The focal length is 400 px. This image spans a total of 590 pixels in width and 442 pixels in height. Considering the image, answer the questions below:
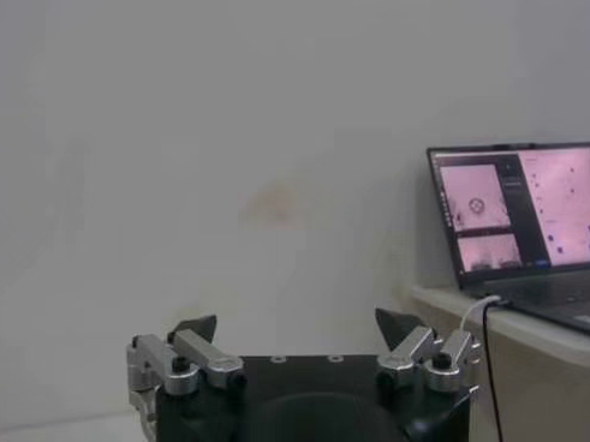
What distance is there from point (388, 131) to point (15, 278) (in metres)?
0.659

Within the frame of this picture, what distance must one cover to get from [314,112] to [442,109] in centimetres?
24.5

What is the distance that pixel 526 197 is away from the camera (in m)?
0.705

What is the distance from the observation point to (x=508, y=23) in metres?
0.766

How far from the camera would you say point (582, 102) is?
0.807 metres

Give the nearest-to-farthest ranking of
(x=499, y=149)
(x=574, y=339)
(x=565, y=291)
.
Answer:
(x=574, y=339)
(x=565, y=291)
(x=499, y=149)

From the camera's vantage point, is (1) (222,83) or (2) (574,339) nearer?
(2) (574,339)

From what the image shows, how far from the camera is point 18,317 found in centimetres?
58.8

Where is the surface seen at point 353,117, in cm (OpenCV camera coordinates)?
(10.2, -18.1, 70.0)

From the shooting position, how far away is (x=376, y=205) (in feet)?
2.331

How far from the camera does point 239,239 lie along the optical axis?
2.164 ft

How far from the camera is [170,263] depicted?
636mm

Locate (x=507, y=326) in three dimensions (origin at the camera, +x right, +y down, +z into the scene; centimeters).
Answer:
(25.3, 12.5, 47.6)

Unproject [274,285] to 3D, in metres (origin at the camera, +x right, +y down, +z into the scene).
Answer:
(-0.036, 0.110, 0.673)

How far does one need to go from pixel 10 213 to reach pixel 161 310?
0.900 feet

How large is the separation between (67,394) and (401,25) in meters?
0.839

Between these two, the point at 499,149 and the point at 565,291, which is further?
the point at 499,149

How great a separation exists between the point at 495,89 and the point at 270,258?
53.1cm

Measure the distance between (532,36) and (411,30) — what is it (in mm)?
255

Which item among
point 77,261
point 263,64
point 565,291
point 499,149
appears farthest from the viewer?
point 499,149

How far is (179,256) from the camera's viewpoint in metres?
0.639

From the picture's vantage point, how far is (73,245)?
60.4cm

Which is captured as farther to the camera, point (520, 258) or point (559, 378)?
point (559, 378)
